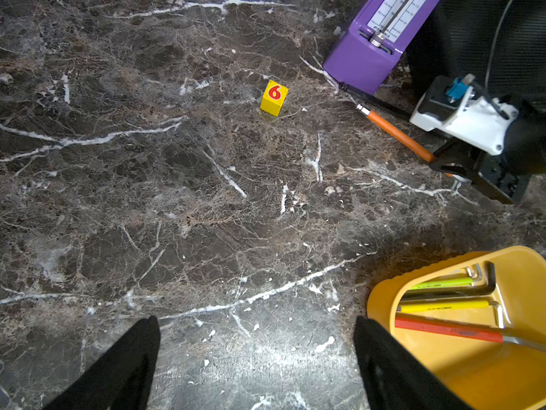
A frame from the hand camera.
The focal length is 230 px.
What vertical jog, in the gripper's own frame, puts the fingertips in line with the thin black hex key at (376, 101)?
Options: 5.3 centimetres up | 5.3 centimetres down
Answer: 5.3 centimetres up
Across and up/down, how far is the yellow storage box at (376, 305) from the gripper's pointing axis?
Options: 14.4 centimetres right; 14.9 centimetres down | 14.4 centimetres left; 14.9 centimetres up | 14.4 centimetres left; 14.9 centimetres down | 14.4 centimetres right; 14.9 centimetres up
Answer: 14.4 centimetres right; 14.9 centimetres down
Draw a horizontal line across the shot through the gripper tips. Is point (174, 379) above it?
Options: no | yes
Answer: no
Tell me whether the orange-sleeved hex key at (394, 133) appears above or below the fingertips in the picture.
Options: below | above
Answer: above
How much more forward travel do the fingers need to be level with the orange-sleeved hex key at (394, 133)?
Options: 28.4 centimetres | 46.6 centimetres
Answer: 28.4 centimetres
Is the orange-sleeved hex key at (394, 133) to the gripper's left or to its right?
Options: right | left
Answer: right
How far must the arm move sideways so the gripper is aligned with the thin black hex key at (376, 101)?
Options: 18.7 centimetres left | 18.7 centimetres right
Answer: 18.7 centimetres right
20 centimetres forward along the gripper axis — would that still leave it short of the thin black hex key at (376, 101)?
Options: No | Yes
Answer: Yes
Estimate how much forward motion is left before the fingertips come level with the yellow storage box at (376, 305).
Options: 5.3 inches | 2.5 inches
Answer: 5.3 inches
